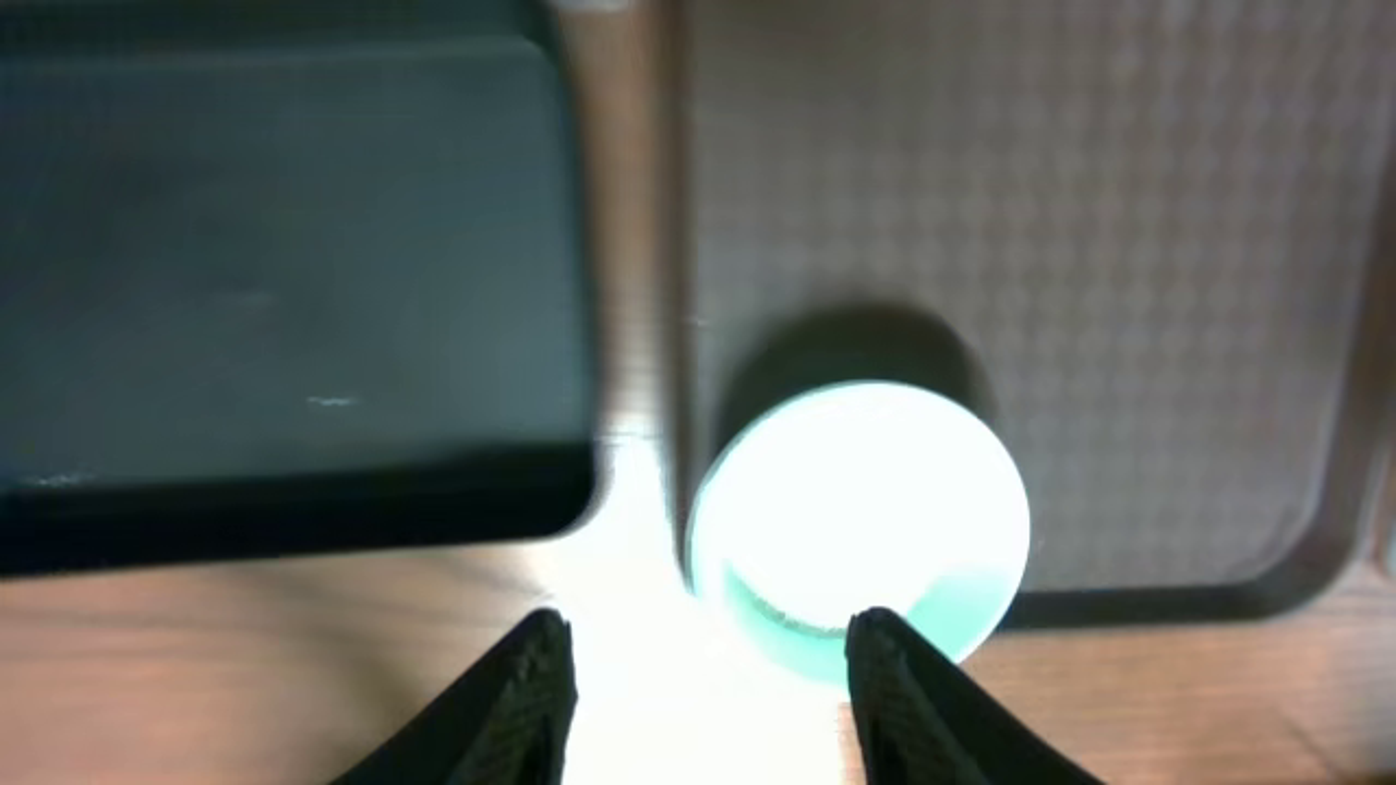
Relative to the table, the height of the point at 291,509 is 0 millimeters.
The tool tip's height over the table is 191 millimeters.
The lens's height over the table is 276 millimeters.
